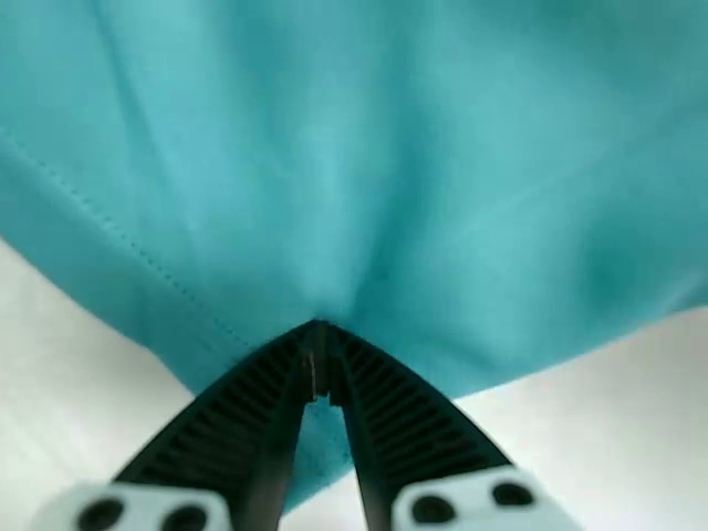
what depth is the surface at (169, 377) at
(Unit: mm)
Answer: I'd say 121 mm.
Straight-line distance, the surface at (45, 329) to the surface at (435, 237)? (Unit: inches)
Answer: Approximately 3.6 in.
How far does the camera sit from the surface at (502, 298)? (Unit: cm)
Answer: About 12.0 cm from the camera.
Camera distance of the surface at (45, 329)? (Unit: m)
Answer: Somewhere near 0.113 m.
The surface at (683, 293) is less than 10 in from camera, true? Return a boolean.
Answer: true
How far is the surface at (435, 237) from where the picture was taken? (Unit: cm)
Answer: Depth: 11.8 cm.
